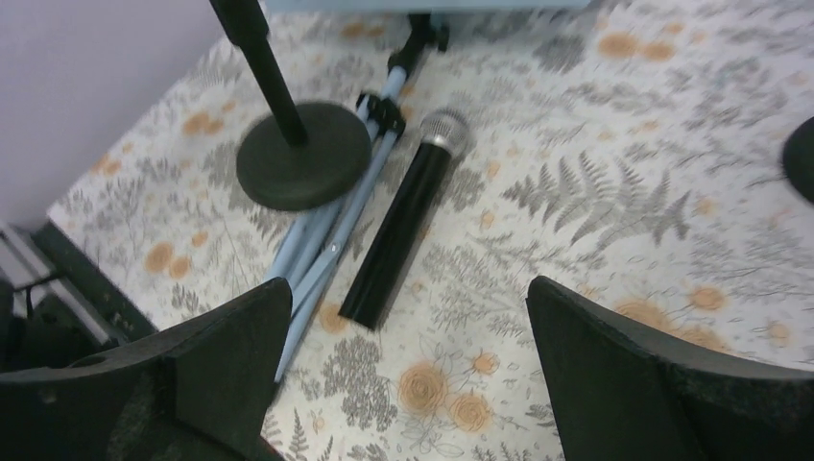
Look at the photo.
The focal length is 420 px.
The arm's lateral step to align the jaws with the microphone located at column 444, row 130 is 0.03 m right.
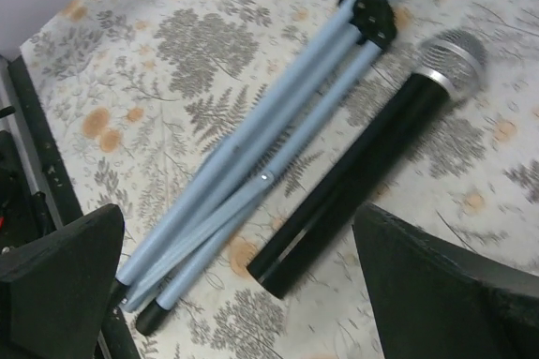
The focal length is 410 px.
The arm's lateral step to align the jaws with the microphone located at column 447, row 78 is 0.14 m right.
